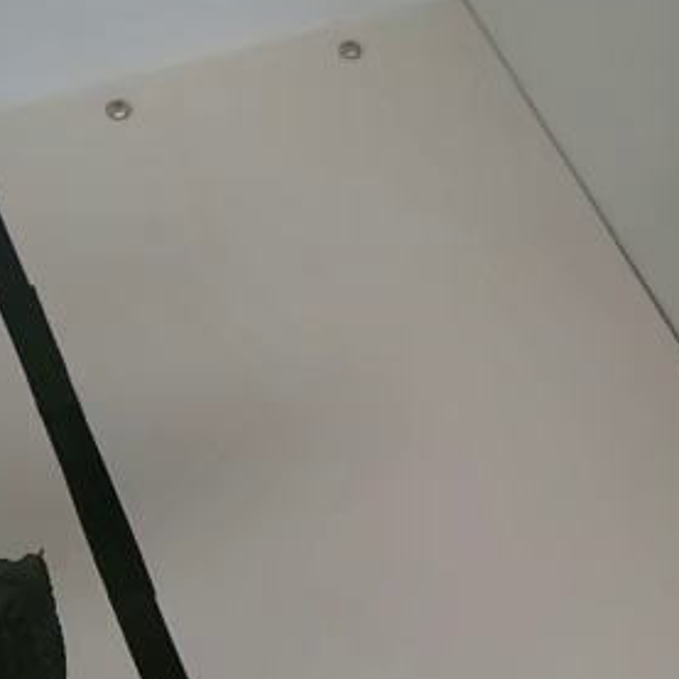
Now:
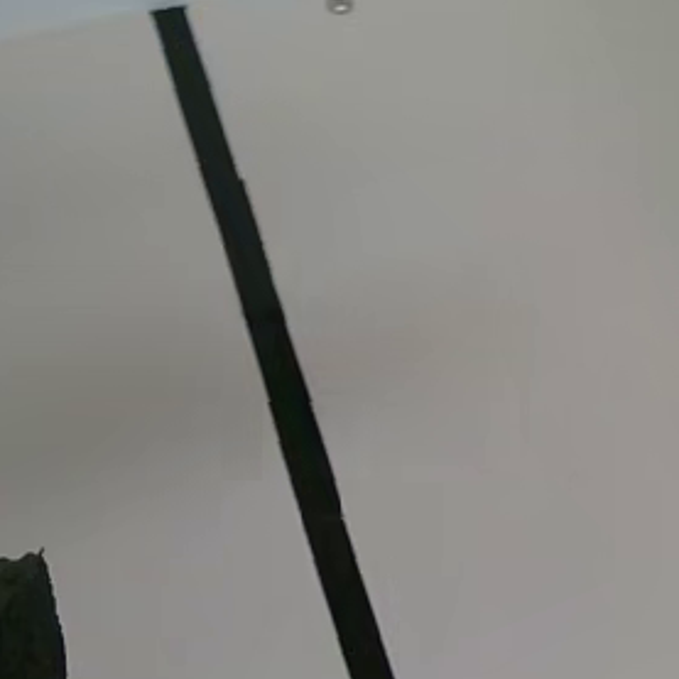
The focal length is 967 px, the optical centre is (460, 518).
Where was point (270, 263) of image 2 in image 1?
[66, 362]
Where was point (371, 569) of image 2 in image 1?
[189, 652]
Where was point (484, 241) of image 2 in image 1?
[278, 322]
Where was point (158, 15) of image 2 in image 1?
out of view
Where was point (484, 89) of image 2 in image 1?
[267, 180]
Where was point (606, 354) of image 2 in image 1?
[406, 418]
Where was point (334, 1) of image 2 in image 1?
[114, 107]
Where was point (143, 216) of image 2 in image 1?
out of view
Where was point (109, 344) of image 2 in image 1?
out of view
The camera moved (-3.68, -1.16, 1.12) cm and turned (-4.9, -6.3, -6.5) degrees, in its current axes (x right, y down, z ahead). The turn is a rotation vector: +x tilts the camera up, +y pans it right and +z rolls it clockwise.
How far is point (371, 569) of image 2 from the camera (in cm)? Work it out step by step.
In image 1: (189, 652)
Lens distortion: small
Without the rotation = (189, 652) rotated by (4.9, 6.3, 6.5) degrees = (294, 542)
Shift in x = 294 − 371 = -77 px
Pixels from centre = 294 − 460 = -166 px
Depth = (focal length × move right − pixels from centre × move ahead) / shift = (967 × (-3.68) − (-166) × 1.12) / (-77) = (-3558.56 − (-185.92)) / (-77) = -3372.64 / (-77) = 43.8 cm
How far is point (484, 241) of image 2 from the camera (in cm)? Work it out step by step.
In image 1: (278, 322)
Lens distortion: small
Without the rotation = (278, 322) rotated by (4.9, 6.3, 6.5) degrees = (411, 224)
Shift in x = 411 − 484 = -73 px
Pixels from centre = 411 − 460 = -49 px
Depth = (focal length × move right − pixels from centre × move ahead) / shift = (967 × (-3.68) − (-49) × 1.12) / (-73) = (-3558.56 − (-54.88)) / (-73) = -3503.68 / (-73) = 48.0 cm
